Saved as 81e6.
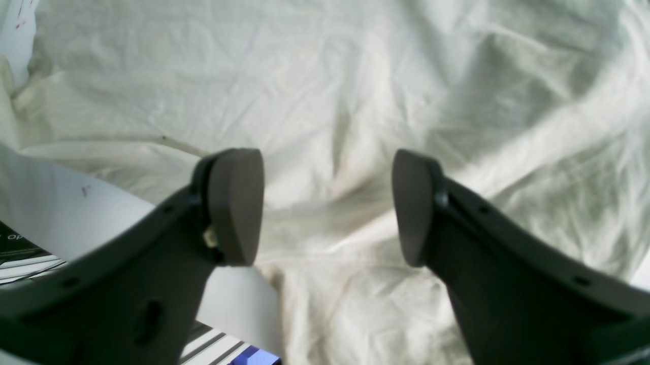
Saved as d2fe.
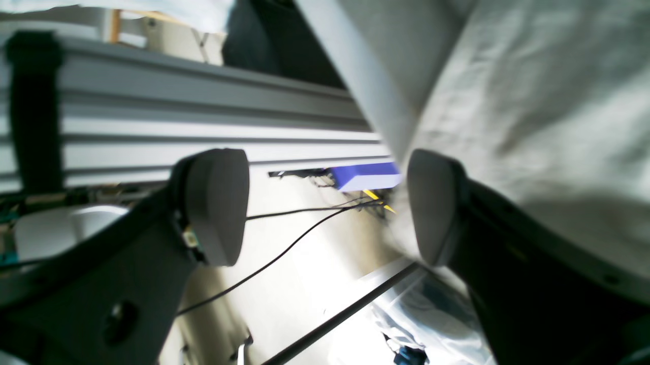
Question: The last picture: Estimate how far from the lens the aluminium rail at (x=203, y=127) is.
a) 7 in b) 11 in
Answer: a

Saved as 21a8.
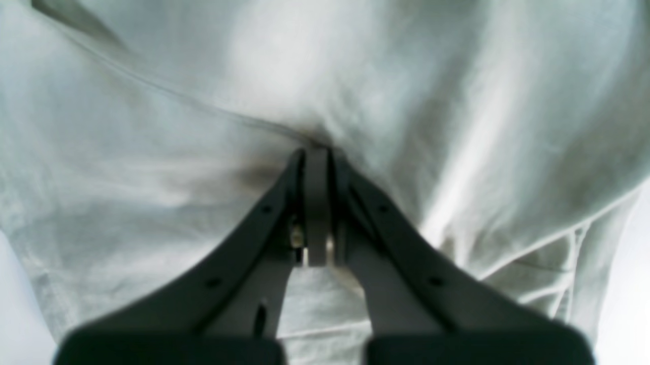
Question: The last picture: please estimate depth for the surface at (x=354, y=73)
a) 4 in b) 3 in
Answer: a

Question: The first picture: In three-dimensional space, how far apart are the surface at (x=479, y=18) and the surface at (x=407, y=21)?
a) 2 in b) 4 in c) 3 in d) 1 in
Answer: a

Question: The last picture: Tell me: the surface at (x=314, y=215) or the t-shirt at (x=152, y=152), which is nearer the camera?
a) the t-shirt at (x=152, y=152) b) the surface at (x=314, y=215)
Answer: b

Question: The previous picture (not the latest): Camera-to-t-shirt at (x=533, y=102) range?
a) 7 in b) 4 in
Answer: b

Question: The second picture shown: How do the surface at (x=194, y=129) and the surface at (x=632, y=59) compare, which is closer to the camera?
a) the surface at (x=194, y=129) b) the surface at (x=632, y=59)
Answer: b

